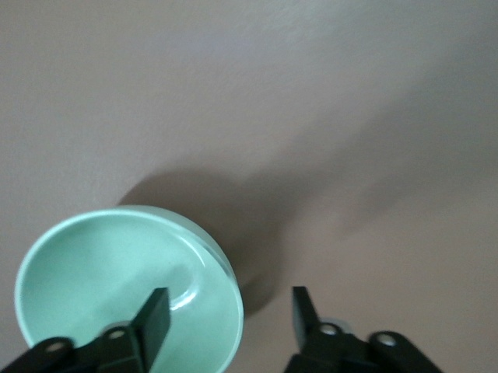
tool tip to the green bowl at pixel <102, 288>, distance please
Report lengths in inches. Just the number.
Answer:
4.1
